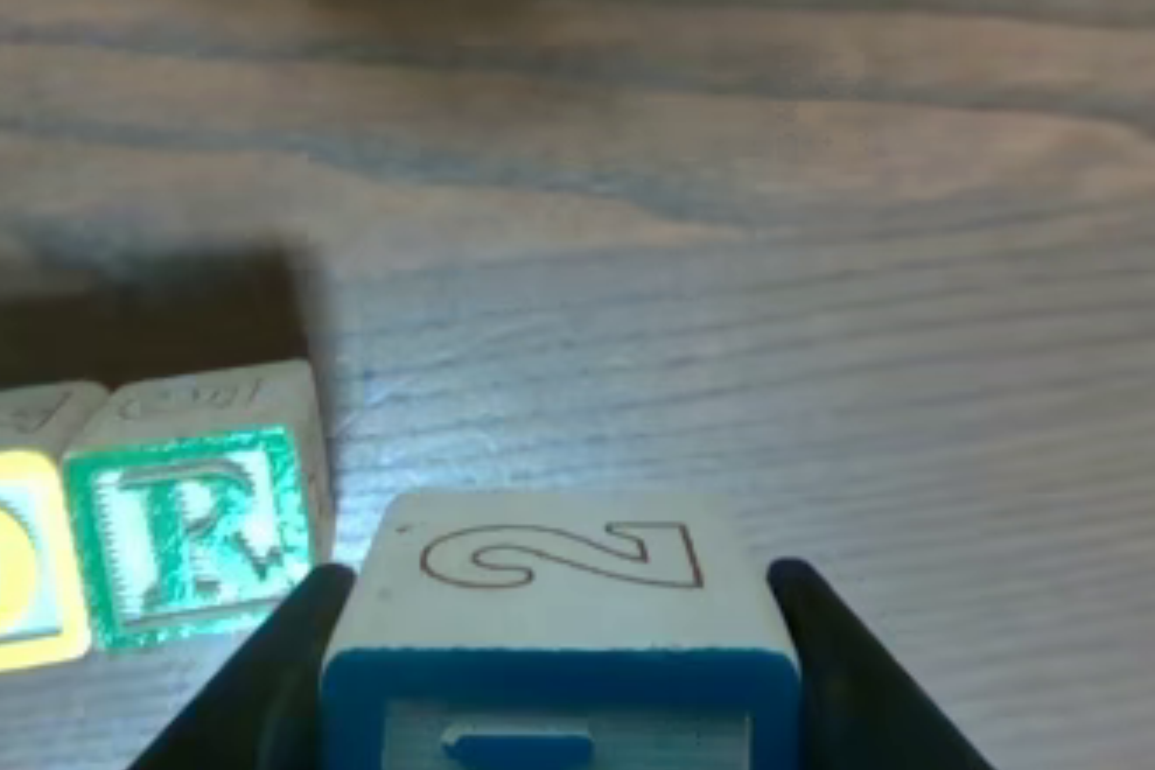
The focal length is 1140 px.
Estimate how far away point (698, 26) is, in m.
0.177
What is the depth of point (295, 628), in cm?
8.0
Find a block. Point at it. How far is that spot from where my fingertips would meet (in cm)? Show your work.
Where the fingertips would meet: pixel (528, 630), depth ≈ 9.5 cm
Block: pixel (558, 666), depth ≈ 7.3 cm
Ahead = object depth - fingertip depth = 7.3 - 9.5 = -2.2 cm
Right of the fingertips ≈ 0.2 cm
Down from the fingertips ≈ -0.5 cm
Straight-line distance = √(ahead² + right² + down²) = √((-2.2)² + 0.2² + (-0.5)²) = 2.3 cm
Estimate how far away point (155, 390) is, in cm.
16.8
